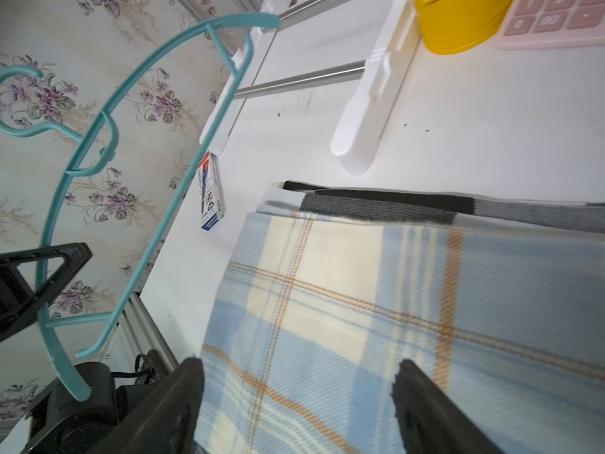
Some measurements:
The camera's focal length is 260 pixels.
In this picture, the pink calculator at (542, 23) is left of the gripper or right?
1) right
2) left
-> 1) right
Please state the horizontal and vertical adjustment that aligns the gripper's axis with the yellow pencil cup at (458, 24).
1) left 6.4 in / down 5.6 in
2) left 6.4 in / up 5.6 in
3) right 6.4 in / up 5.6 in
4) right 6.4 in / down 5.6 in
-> 3) right 6.4 in / up 5.6 in
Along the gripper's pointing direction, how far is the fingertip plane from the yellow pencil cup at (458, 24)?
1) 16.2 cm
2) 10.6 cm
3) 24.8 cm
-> 3) 24.8 cm
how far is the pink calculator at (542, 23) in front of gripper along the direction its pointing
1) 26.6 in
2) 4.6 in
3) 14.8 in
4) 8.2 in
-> 4) 8.2 in
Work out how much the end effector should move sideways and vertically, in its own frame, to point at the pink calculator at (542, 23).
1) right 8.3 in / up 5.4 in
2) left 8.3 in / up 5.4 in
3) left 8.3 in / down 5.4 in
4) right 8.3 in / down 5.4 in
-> 1) right 8.3 in / up 5.4 in
